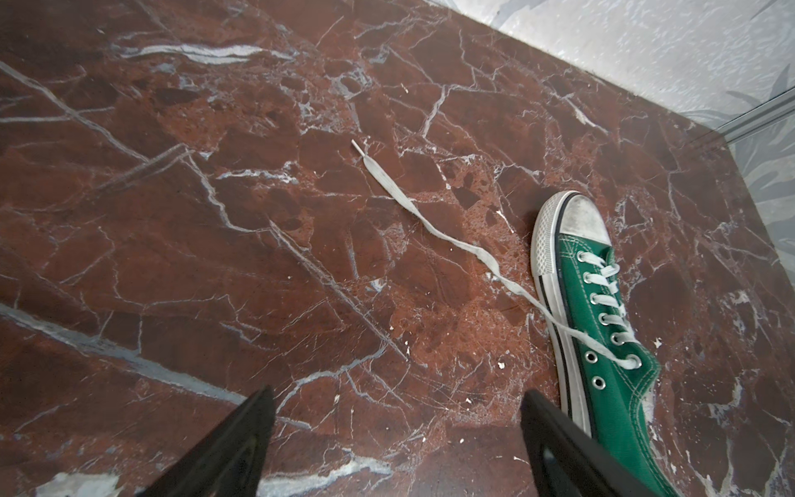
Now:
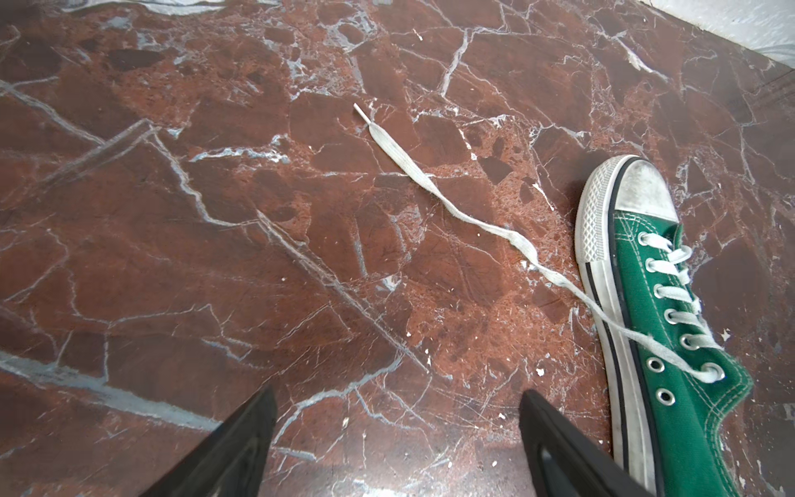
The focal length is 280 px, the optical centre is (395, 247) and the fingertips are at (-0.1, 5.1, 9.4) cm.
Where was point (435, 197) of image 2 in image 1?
[416, 217]
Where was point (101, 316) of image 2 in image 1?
[138, 299]
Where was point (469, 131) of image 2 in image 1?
[444, 166]
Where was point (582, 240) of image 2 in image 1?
[535, 257]
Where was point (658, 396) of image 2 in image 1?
[593, 382]
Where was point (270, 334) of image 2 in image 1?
[276, 321]
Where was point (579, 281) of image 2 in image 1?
[534, 291]
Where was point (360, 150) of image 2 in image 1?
[356, 177]
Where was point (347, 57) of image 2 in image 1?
[347, 103]
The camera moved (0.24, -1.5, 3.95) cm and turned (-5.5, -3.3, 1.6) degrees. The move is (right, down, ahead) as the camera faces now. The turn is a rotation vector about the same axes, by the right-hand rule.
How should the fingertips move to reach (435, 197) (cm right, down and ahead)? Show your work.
Match in image 1: (416, 217)
Lens distortion: small
Without the rotation = (416, 217) rotated by (5.5, 3.3, -1.6) degrees = (432, 188)
Disparity in y = 188 - 197 = -9 px, too small to triangulate
Estimated depth ≈ 20.9 cm
Right of the camera ≈ 3.0 cm
Down from the camera ≈ -3.4 cm
From the fingertips = (right, down, depth) - fingertips = (3.0, -3.4, 20.9) - (-0.1, 5.1, 9.4) = (3.1, -8.5, 11.5) cm
Would closing now pinch that exact spot? no
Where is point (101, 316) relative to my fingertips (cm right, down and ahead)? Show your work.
Match in image 1: (138, 299)
Lens distortion: small
Without the rotation = (138, 299) rotated by (5.5, 3.3, -1.6) degrees = (171, 276)
Disparity in x = 171 - 101 = 70 px
Pixels from centre = 171 - 395 = -224 px
Depth = (focal length × move right - pixels from centre × move ahead) / disparity = (280 × 0.24 - (-224) × 3.95) / 70 = (67.2 - (-884.8)) / 70 = 952 / 70 = 13.6 cm
Right of the camera ≈ -14.4 cm
Down from the camera ≈ 3.1 cm
From the fingertips = (right, down, depth) - fingertips = (-14.4, 3.1, 13.6) - (-0.1, 5.1, 9.4) = (-14.3, -2.0, 4.2) cm
Would closing now pinch that exact spot? no
